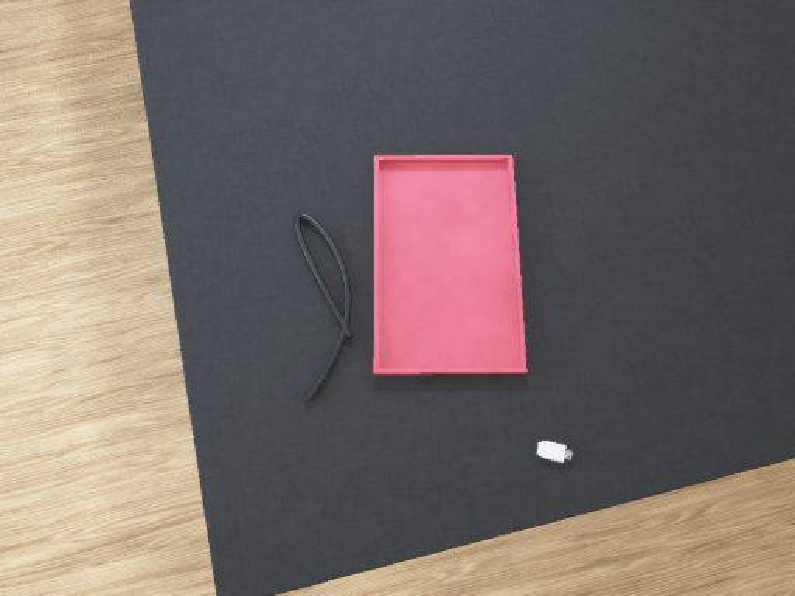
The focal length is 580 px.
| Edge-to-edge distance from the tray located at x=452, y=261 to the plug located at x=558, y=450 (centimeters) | 6.2 centimeters |
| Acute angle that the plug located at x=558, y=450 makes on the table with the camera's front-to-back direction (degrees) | 77 deg |
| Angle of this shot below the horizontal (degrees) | 75 deg |
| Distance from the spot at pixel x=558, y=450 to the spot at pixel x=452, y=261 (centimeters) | 19.7 centimeters |
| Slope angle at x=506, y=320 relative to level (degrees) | 0 deg |
